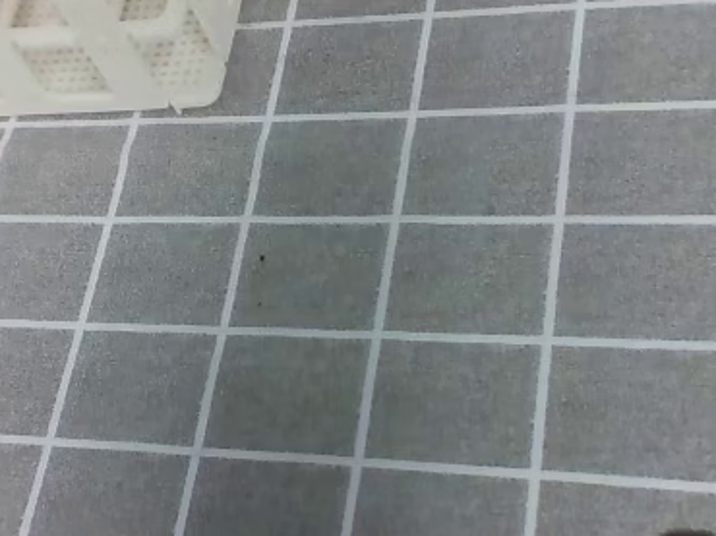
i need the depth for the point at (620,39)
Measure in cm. 36.3 cm
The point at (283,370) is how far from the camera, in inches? 13.1 in
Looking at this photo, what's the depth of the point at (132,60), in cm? 36.8 cm
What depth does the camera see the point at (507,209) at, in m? 0.342 m
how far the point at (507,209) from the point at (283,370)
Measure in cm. 7.9 cm
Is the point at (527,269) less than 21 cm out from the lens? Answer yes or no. no
